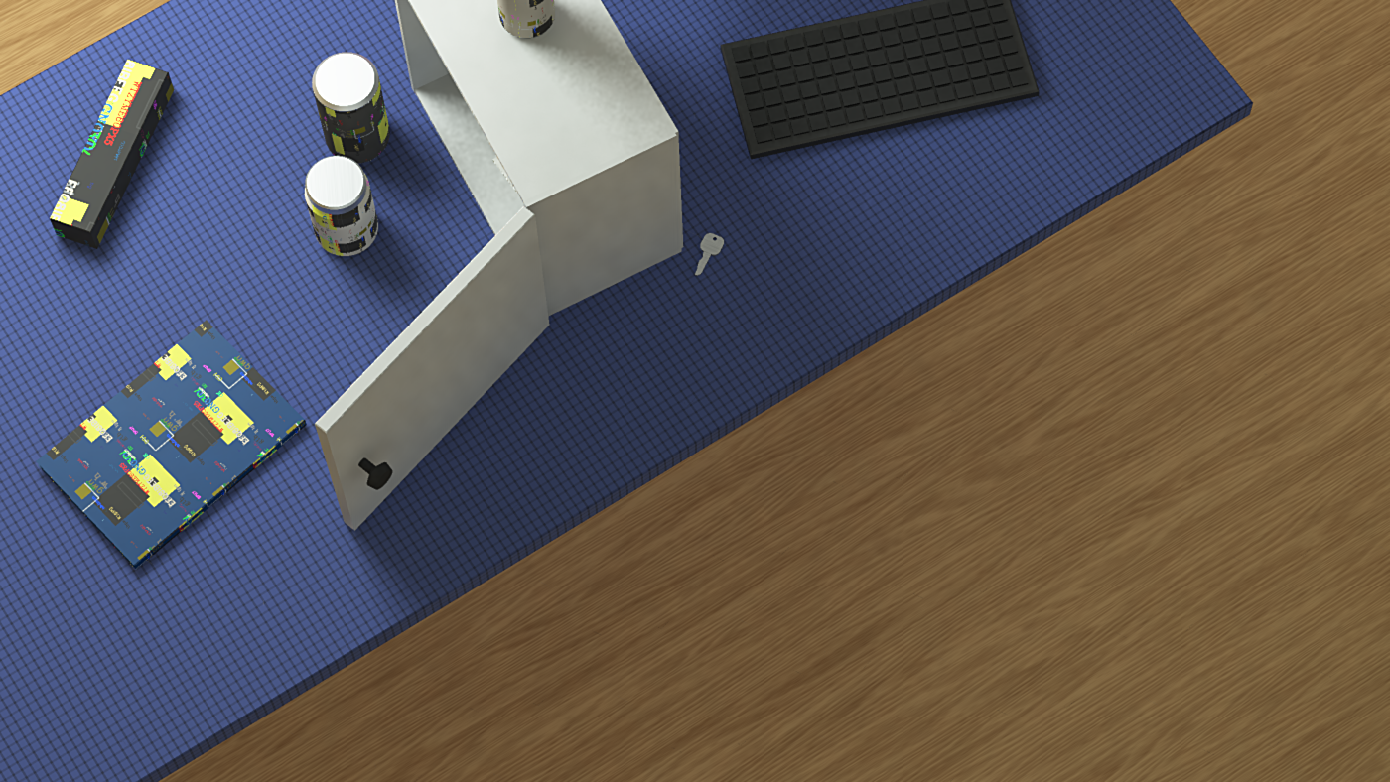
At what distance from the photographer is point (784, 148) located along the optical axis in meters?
3.562

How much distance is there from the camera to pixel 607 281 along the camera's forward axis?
11.493 feet

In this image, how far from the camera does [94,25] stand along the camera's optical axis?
4.414 meters

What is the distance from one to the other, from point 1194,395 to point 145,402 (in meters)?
1.348

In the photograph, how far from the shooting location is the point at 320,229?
3.487 metres

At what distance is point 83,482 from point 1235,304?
149.5 cm

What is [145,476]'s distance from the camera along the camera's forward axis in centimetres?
343.2

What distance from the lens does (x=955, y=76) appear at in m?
3.583

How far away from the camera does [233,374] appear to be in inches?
136.73

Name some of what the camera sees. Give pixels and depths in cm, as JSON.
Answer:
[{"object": "key", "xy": [709, 250], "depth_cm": 352.7}, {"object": "box", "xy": [112, 154], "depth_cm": 353.9}]

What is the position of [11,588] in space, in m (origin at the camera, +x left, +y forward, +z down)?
(0.658, 3.402, 0.191)

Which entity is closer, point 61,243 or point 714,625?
point 61,243

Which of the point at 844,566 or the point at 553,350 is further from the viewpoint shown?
the point at 844,566

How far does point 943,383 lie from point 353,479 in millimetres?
1081

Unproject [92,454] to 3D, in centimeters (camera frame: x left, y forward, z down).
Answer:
(58.6, 344.2, 6.1)

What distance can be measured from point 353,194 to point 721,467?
86.2 cm

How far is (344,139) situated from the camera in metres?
3.522
